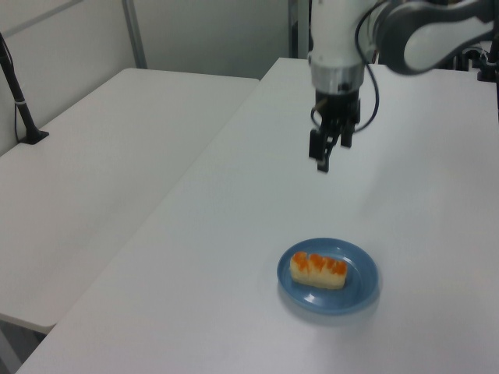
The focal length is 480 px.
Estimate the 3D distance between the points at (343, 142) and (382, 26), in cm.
30.4
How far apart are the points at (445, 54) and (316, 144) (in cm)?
25.4
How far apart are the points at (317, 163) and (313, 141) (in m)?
0.06
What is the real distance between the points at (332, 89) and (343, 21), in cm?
11.4
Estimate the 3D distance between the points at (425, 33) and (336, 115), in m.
0.22
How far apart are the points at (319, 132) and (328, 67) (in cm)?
11.6
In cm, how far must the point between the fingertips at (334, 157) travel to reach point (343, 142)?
4.3
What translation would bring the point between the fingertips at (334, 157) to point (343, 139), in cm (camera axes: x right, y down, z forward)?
2.0, -3.7, 1.8
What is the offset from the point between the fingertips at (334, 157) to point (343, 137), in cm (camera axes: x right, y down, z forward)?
1.9, -4.1, 1.4
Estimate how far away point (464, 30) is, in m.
0.65
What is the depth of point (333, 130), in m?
0.84
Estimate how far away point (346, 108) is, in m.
0.81
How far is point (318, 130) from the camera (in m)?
0.82
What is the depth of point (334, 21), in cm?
69.9
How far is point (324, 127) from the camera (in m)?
0.83
